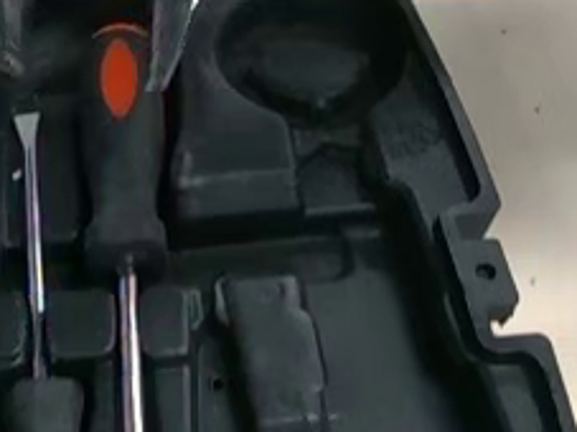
the handle at pixel x=120, y=110 real width - 2 centimeters.
the handle at pixel x=120, y=110 depth (from camera) - 28 centimeters.
